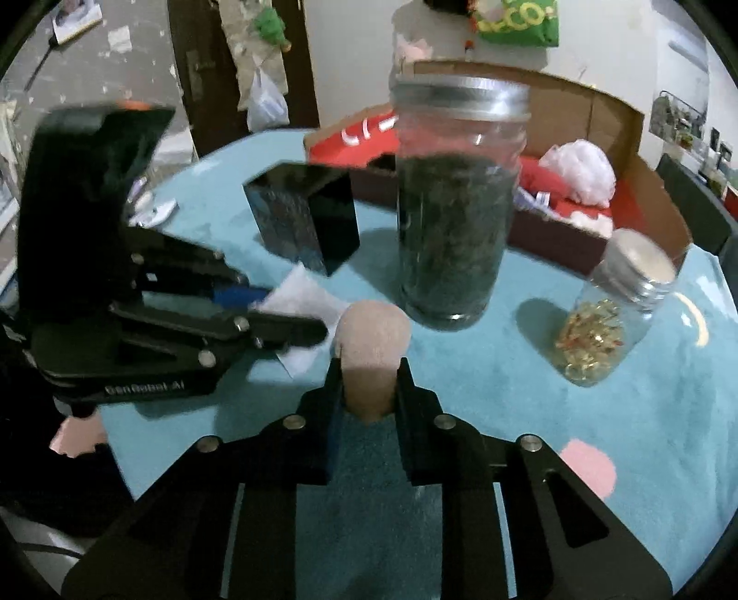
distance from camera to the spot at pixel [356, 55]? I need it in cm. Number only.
108.4

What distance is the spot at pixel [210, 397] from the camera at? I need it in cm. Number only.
13.5

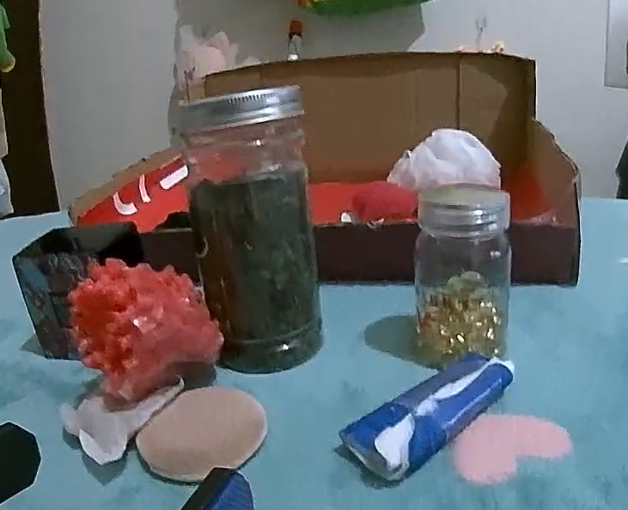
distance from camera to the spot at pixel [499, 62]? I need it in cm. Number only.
48.5

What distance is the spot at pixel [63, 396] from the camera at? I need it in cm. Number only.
24.6

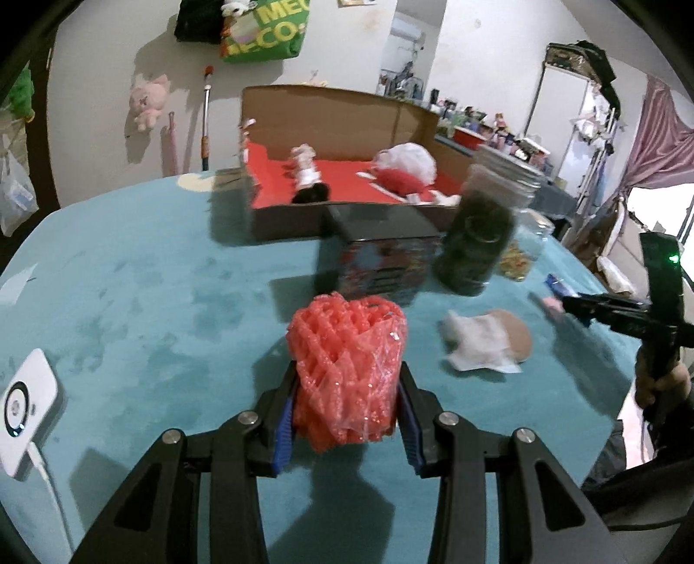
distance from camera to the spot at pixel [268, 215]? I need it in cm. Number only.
20.1

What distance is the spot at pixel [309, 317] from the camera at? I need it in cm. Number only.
10.8

